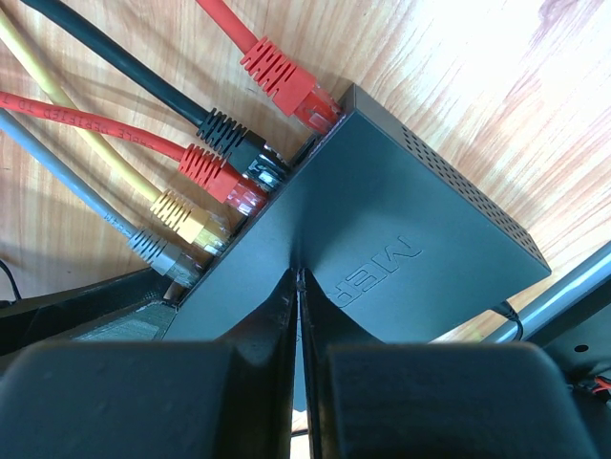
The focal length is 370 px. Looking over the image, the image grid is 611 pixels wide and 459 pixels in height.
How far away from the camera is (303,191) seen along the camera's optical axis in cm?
12.6

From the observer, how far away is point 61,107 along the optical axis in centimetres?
13.0

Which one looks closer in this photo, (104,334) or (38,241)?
(104,334)

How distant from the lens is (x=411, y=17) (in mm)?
114

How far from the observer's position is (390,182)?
4.71 inches

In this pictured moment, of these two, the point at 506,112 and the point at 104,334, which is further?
the point at 104,334

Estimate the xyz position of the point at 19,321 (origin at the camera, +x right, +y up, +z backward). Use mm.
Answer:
(-134, -44, -173)

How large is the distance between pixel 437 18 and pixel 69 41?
0.411 ft

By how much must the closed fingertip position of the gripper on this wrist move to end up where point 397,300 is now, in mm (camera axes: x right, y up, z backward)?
(41, -10, -4)

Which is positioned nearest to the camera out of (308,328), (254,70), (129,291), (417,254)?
(308,328)

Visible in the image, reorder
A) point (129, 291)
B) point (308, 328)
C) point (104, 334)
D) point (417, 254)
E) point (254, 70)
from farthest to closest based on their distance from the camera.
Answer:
1. point (129, 291)
2. point (104, 334)
3. point (417, 254)
4. point (254, 70)
5. point (308, 328)

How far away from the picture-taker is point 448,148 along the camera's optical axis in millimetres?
138

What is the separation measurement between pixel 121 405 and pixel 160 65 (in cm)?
12.9

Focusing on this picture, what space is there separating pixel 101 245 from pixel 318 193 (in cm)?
12.7

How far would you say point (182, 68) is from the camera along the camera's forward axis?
0.13 metres

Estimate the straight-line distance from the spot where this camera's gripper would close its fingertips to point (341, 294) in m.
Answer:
0.02

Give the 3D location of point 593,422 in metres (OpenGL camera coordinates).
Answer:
(0.138, -0.092, -0.173)

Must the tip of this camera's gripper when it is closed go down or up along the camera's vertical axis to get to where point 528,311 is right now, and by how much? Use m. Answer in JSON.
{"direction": "down", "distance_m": 0.022}

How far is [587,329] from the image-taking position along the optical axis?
180 millimetres

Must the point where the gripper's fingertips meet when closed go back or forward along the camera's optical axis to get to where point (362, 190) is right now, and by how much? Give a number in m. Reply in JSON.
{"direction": "back", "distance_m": 0.026}

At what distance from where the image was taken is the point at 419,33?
0.382 feet

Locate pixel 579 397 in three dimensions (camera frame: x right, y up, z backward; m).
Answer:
(0.139, -0.084, -0.182)

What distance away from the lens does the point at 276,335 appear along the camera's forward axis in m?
0.08

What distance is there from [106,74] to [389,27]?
0.10 meters

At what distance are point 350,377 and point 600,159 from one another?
152mm

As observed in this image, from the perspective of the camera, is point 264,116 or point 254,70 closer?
point 254,70

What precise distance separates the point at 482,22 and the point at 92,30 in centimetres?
12.0
